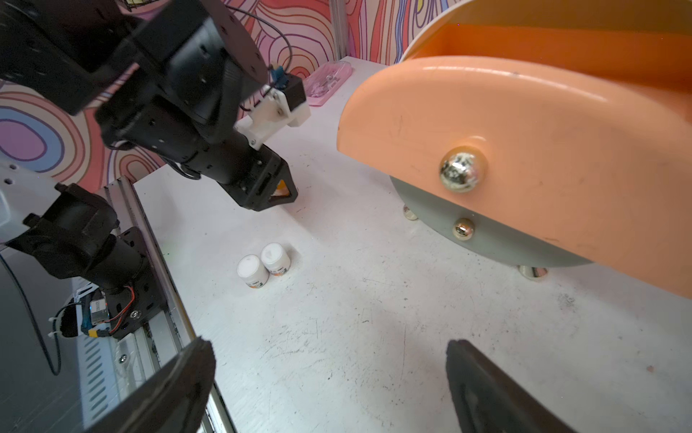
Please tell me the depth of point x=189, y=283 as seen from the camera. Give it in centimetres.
36.6 centimetres or so.
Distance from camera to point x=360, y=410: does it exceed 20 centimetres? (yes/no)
Yes.
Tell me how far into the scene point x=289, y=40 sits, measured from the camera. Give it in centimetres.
69.9 centimetres, roughly.
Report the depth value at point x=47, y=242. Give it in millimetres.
Point x=47, y=242 sits about 275 millimetres away.
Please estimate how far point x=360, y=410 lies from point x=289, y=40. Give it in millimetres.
About 812 millimetres, straight-line.
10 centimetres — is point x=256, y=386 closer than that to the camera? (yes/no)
No.
